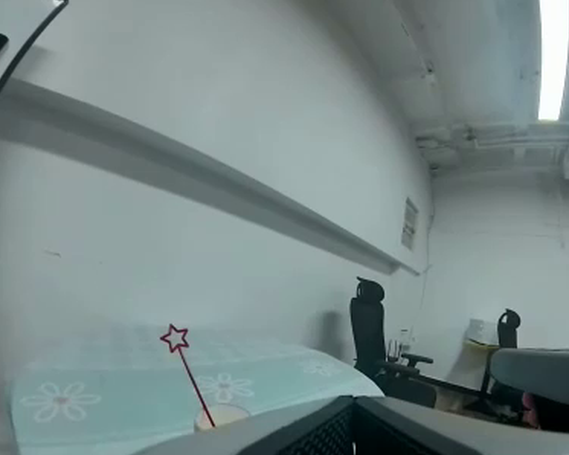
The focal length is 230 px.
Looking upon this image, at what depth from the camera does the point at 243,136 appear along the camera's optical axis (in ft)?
3.64

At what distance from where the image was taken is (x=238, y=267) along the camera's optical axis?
4.047ft

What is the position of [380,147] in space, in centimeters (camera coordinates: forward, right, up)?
(198.3, 82.3, 76.1)

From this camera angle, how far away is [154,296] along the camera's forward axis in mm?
953

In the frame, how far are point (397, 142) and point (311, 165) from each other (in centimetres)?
139.5

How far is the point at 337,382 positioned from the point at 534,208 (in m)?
3.28

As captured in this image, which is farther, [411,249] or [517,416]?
[411,249]

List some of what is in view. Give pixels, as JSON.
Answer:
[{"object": "star stick", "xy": [177, 342]}]

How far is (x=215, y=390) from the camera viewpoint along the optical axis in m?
0.49

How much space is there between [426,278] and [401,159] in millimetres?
1583

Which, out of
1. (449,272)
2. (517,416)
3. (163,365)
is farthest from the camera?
(449,272)

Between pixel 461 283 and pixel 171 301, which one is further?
pixel 461 283

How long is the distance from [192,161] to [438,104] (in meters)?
2.33

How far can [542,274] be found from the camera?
1.55 metres

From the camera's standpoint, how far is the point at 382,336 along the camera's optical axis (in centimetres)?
144.8

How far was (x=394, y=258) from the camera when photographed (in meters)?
2.12

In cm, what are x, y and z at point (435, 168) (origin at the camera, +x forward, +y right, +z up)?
(298.8, 215.1, 99.0)

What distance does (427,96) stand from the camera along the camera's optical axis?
2.04 meters
